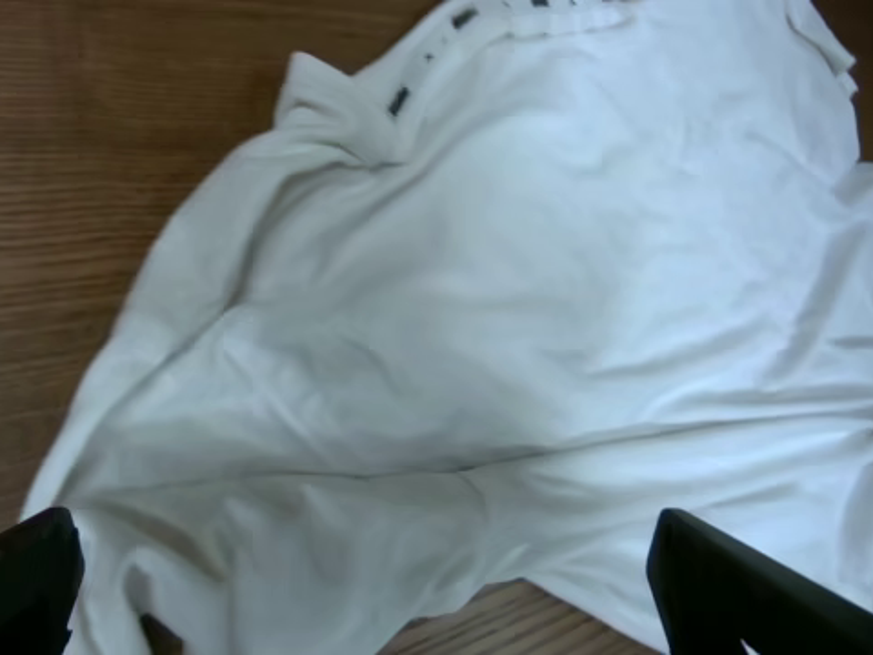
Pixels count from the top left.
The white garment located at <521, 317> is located 202 mm from the end effector's fingertips.
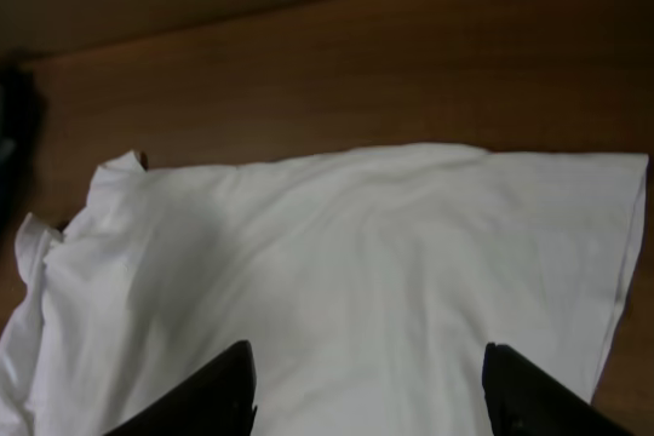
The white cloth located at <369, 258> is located 265 mm from the end effector's fingertips.
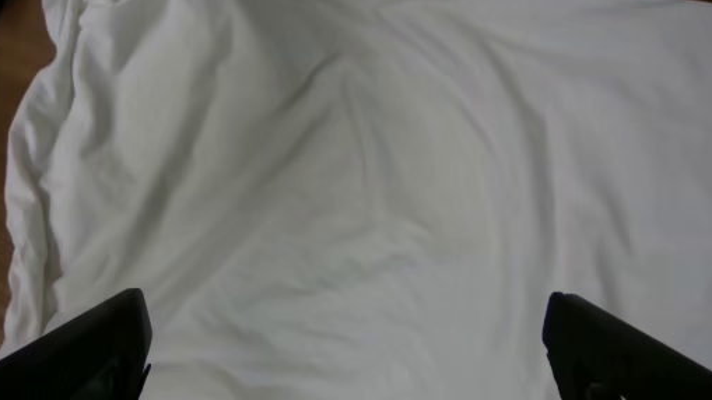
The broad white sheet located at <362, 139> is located 268 mm from the end effector's fingertips.
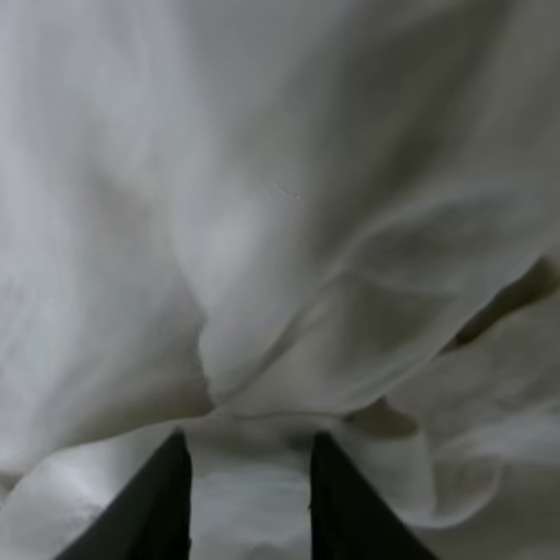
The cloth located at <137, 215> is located 50 mm from the end effector's fingertips.
